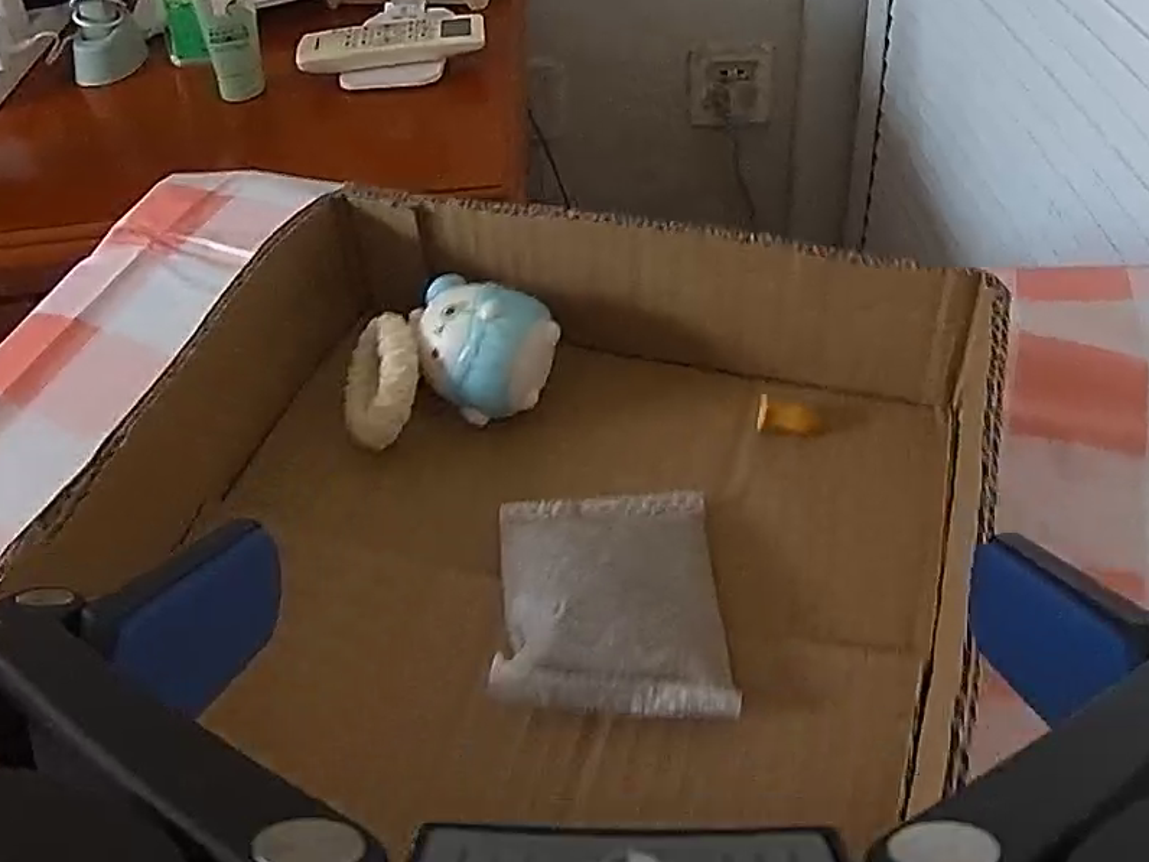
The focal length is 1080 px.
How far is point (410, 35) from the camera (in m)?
0.740
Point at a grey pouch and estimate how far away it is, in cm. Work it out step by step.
Pixel: (612, 617)
Opposite edges: (504, 604), (718, 604)
Apparent size = 718 - 504 = 214 px
True size ≈ 6.3 cm
Depth = focal length × true size / apparent size = 1080 × 6.3 / 214 = 31.8 cm
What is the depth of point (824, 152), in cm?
111.9
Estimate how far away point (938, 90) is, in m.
0.858
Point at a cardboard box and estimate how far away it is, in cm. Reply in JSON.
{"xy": [846, 537], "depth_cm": 34.1}
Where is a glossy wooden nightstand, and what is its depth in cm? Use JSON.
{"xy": [12, 192], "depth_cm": 66.5}
